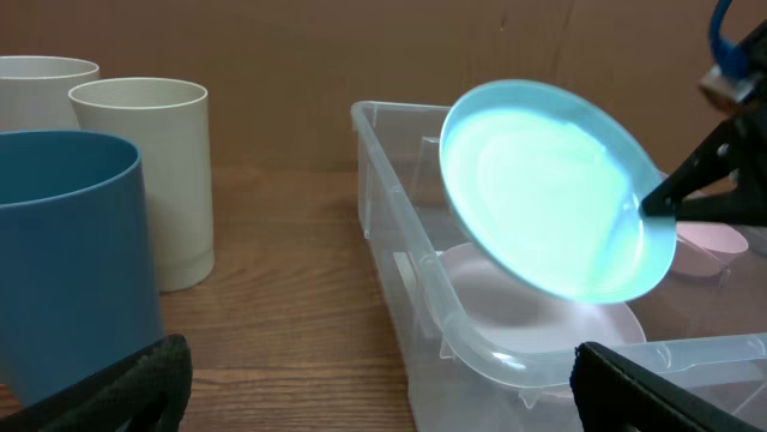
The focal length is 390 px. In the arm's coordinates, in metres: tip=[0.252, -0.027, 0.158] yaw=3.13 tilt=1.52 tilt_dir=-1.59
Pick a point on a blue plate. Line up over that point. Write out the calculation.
Blue plate: pixel (545, 193)
Where the gripper would land: below the picture
Offset right in the picture ≈ 0.131 m
Offset up in the picture ≈ 0.203 m
Picture right, in the arm's axes = (cos(yaw), sin(yaw)) = (cos(3.13), sin(3.13)) = (-1.000, 0.012)
Picture up, in the arm's axes = (-sin(yaw), cos(yaw)) = (-0.012, -1.000)
Move = offset right · picture right + offset up · picture up = 0.131 · (-1.000, 0.012) + 0.203 · (-0.012, -1.000) = (-0.133, -0.201) m
Goal = tip + move = (0.252, -0.027) + (-0.133, -0.201) = (0.119, -0.228) m
Length of the move = √((-0.133)² + (-0.201)²) = 0.241 m
Lined up before the move (within 0.02 m)? 0.241 ≥ 0.02, so no
